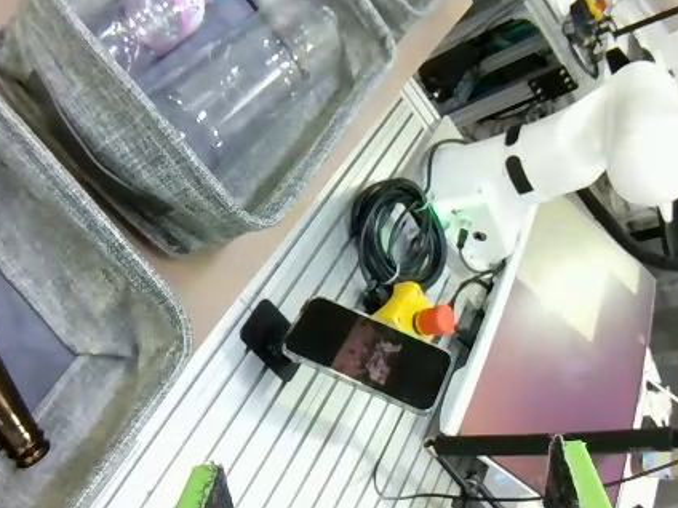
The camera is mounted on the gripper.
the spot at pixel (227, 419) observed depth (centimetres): 57.1
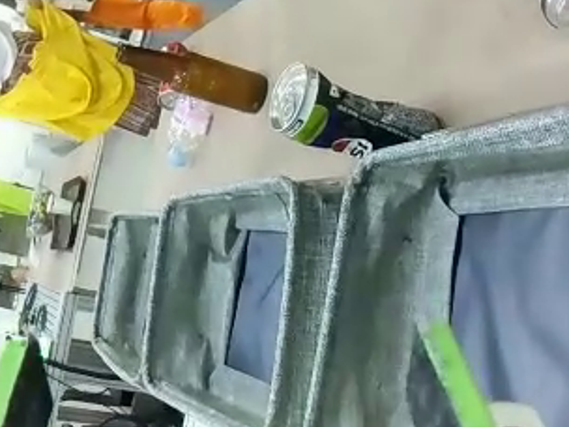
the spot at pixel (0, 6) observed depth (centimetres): 249.7
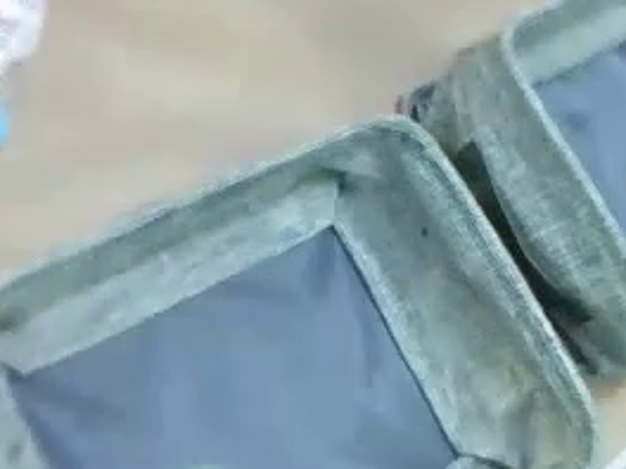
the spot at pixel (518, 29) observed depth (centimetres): 48.8
